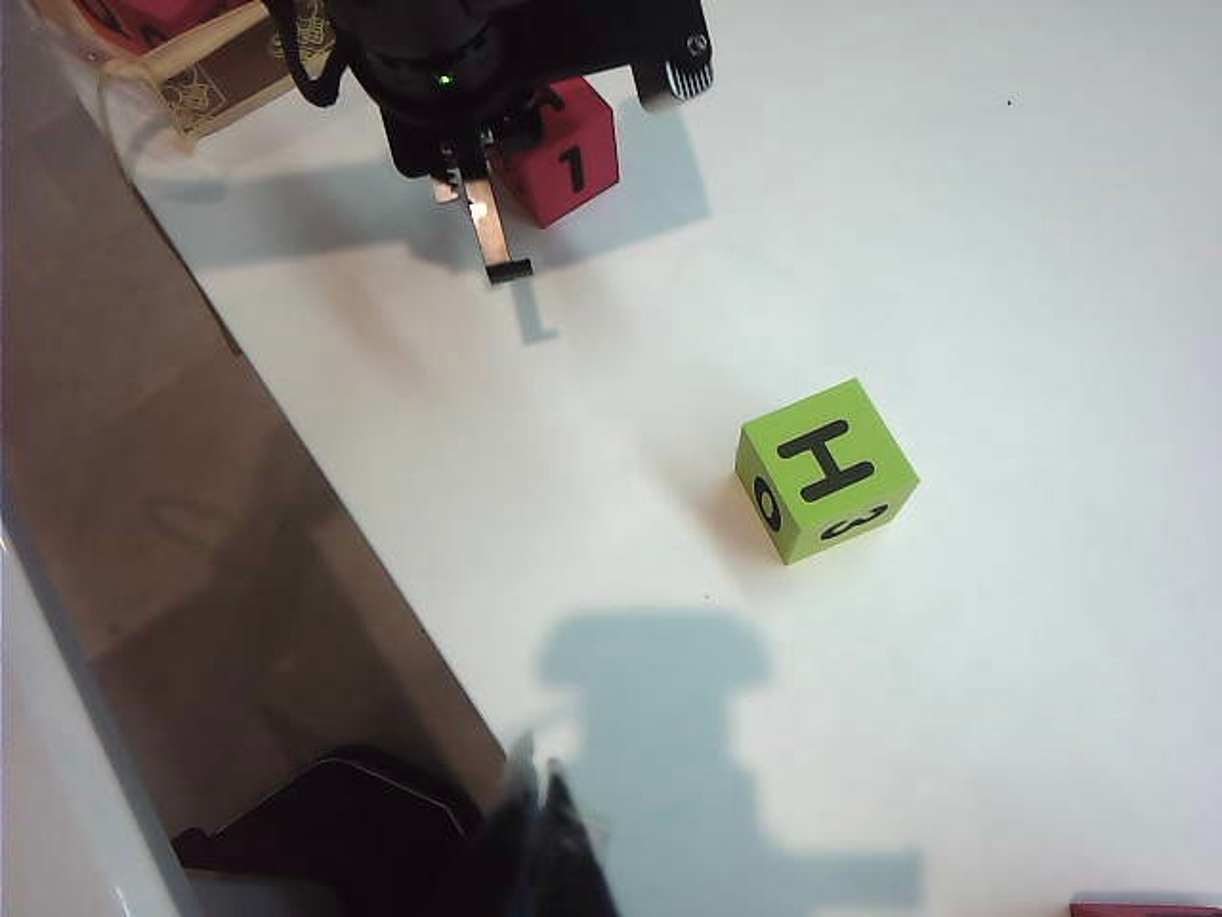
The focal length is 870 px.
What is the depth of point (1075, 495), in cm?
37.9
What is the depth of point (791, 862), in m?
0.331
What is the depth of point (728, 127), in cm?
47.1
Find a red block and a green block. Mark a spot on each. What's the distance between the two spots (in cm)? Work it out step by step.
Red block: at (569, 167), depth ≈ 42.7 cm
Green block: at (825, 472), depth ≈ 33.8 cm
Offset in the image plane ≈ 18.2 cm
Depth offset = 42.7 − 33.8 = 8.9 cm
Straight-line distance = √(offset in the image plane² + depth offset²) = √(18.2² + 8.9²) = 20.3 cm
